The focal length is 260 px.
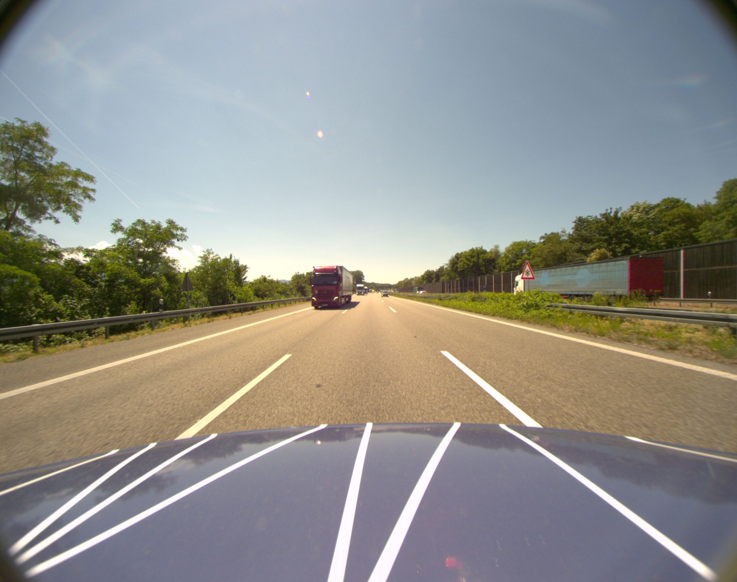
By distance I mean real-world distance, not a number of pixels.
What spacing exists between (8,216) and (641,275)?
3807cm

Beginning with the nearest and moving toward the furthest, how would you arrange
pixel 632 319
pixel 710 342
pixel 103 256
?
pixel 710 342, pixel 632 319, pixel 103 256

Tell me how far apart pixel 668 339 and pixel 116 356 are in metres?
15.2

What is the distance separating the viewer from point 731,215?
3046cm

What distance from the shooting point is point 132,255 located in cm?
1484

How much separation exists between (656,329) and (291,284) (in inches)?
1928

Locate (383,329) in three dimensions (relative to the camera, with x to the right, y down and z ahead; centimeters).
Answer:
(59, 150, 1088)

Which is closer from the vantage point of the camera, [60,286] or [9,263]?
[9,263]

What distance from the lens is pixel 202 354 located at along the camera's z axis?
7221 mm

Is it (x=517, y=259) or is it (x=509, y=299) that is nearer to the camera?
(x=509, y=299)

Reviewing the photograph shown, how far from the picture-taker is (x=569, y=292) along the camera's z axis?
2629cm

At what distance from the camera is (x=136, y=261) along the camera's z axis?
14.0 metres

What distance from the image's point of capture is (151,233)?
15.9 m

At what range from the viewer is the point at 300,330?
11068 mm

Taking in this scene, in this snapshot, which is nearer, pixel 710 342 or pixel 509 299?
pixel 710 342

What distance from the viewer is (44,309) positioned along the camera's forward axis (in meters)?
9.94

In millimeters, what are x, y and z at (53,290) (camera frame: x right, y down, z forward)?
(-13398, -164, 10962)

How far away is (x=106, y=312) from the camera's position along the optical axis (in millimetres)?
11900

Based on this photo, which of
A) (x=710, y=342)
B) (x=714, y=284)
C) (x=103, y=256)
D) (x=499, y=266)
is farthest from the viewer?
(x=499, y=266)

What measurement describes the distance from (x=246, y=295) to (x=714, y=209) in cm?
5869

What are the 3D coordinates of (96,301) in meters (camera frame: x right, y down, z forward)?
(-12.53, 0.34, 11.86)

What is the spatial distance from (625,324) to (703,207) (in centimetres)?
5582

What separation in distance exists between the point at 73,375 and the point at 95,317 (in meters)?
7.61
